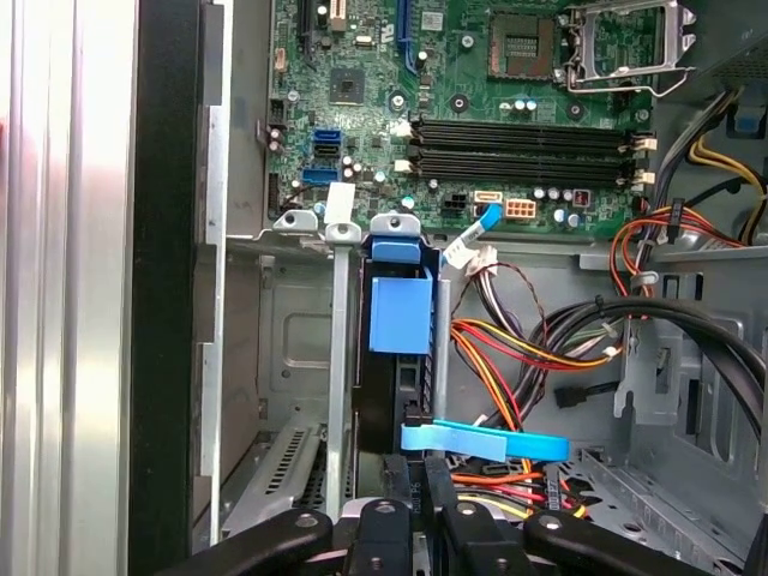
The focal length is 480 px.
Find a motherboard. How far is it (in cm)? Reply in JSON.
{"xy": [436, 105], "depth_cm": 29.9}
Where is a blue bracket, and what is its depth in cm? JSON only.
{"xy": [451, 437], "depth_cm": 15.5}
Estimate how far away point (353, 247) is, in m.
0.166
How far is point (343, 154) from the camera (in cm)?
29.8
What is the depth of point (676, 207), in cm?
27.0
